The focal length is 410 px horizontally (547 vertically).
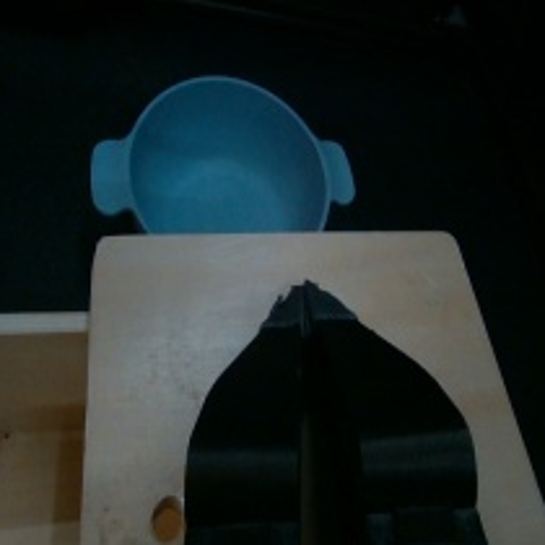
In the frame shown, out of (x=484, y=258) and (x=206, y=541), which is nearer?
(x=206, y=541)

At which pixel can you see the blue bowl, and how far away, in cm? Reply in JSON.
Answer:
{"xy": [224, 169], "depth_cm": 36.9}

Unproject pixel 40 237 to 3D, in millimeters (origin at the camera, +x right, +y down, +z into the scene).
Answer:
(-175, -20, 310)

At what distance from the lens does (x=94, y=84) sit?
0.39 metres

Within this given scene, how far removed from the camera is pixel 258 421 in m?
0.08

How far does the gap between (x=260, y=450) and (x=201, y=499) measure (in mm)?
12

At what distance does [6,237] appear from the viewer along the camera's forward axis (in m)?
0.30

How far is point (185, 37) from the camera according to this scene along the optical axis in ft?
1.46

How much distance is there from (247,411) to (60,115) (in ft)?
1.18

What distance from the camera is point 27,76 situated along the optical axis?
1.233ft

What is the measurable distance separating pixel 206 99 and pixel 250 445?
0.994 feet

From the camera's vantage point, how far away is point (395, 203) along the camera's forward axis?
407 mm

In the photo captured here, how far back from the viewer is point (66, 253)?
31.1 centimetres

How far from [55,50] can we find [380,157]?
33.2 cm

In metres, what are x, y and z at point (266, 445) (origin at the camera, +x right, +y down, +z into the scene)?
(-0.001, 0.023, 0.073)

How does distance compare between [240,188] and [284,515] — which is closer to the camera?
[284,515]

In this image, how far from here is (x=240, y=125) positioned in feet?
1.17

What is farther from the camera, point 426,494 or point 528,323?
point 528,323
